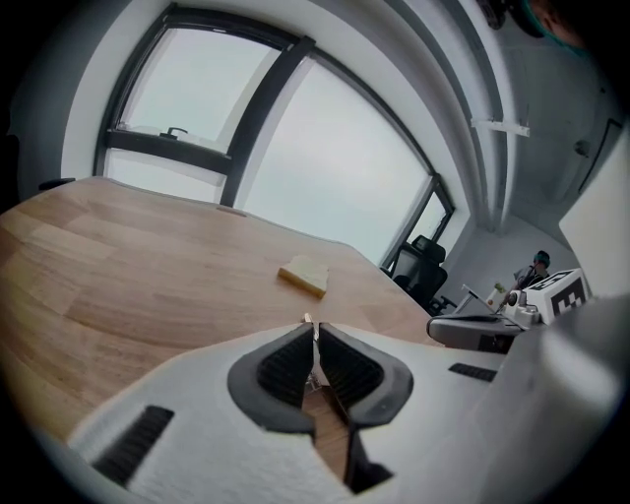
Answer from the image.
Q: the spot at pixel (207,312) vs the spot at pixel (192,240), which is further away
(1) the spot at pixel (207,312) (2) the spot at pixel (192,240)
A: (2) the spot at pixel (192,240)
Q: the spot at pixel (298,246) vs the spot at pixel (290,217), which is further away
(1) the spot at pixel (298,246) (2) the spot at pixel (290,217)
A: (2) the spot at pixel (290,217)
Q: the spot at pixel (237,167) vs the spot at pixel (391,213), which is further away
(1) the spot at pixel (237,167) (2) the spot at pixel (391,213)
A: (2) the spot at pixel (391,213)
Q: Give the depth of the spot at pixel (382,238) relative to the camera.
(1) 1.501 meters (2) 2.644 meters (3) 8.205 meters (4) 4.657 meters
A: (1) 1.501 meters
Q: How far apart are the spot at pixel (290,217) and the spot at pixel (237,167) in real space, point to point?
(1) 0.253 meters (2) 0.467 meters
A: (2) 0.467 meters
